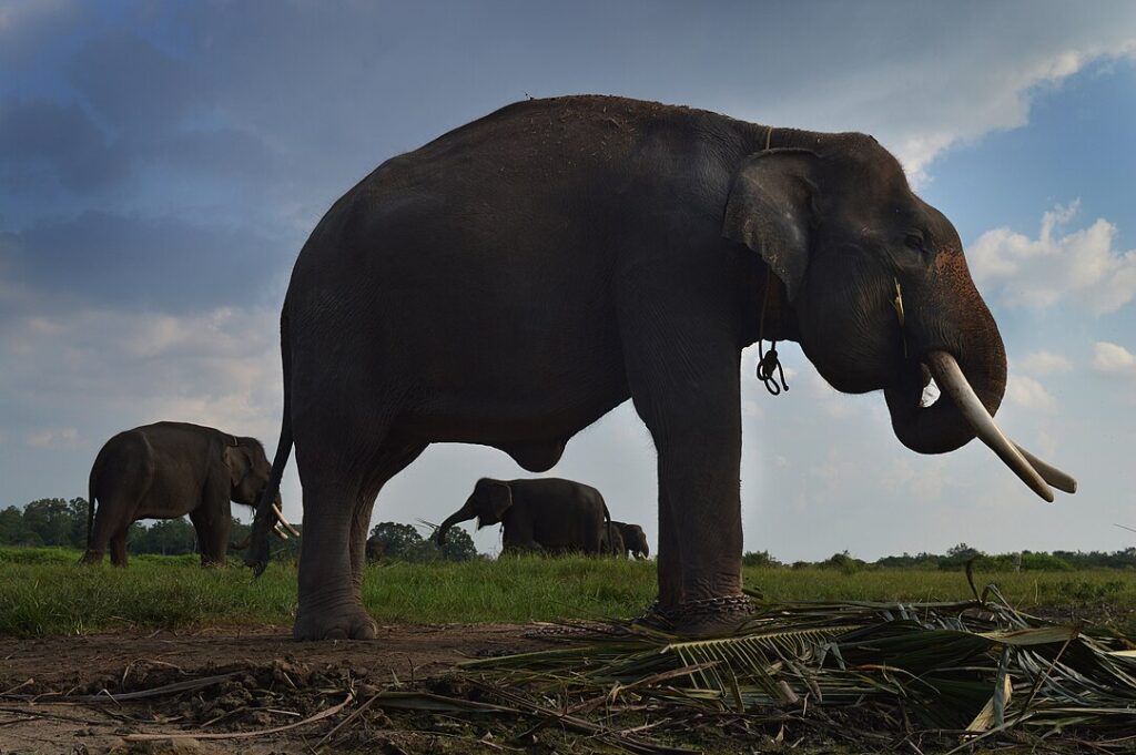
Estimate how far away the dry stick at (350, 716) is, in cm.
347.5
